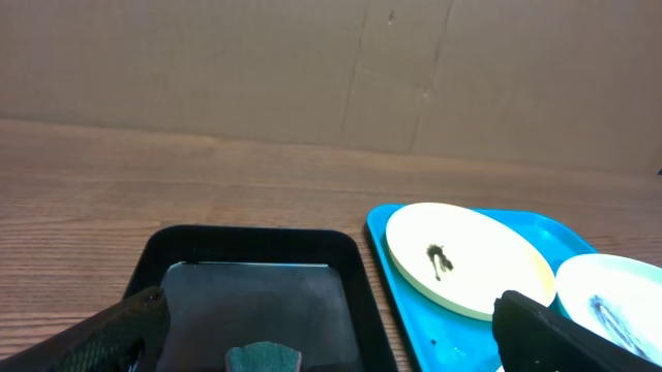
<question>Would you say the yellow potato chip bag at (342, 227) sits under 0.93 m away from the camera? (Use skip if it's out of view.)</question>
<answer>skip</answer>
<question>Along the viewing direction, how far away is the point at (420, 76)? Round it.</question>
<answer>0.60 m.</answer>
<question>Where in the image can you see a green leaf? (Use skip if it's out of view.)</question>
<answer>skip</answer>
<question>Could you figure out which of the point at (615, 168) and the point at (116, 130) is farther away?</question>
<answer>The point at (615, 168), by depth.</answer>
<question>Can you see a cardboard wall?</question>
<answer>Yes</answer>
